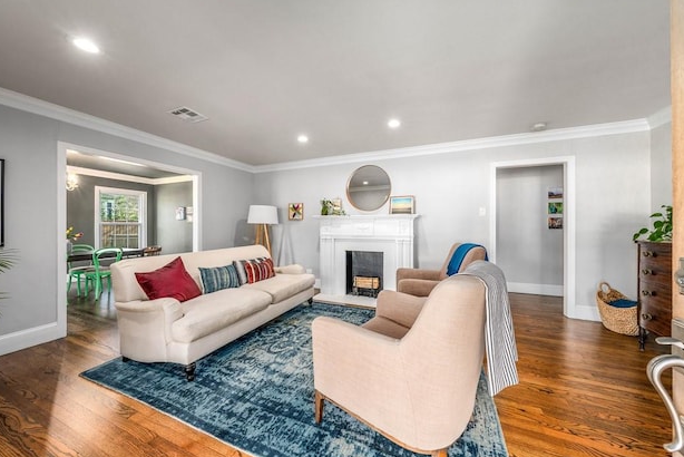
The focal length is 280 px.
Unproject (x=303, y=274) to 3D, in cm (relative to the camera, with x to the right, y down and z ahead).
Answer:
(-51, 61, 368)

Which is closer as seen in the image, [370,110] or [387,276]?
[370,110]

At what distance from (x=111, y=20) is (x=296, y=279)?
2.70 metres

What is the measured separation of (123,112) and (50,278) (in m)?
1.79

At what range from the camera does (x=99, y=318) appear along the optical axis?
3.37 meters

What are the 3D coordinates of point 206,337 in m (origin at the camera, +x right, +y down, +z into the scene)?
(-1.05, 0.84, 2.16)

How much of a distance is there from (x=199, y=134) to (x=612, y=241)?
5142 millimetres

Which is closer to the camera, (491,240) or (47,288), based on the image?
(47,288)

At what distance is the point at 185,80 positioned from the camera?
7.30 feet

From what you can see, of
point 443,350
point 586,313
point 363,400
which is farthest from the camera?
point 586,313

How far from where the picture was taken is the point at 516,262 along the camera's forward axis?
15.1 ft

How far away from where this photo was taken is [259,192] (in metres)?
5.39

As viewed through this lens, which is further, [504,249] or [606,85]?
[504,249]

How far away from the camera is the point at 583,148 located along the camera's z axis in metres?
3.30

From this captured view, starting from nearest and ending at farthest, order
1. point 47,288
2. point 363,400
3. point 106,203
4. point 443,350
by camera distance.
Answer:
point 443,350, point 363,400, point 47,288, point 106,203

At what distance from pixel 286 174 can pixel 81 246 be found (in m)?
4.10

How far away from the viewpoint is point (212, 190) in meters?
4.55

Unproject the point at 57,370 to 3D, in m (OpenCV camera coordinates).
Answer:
(-2.21, 1.10, 2.15)

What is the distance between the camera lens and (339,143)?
3.88 meters

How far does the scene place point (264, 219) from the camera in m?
4.55

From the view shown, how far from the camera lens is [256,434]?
1.50 metres

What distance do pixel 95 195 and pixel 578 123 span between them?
8.17 metres

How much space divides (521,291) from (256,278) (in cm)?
418
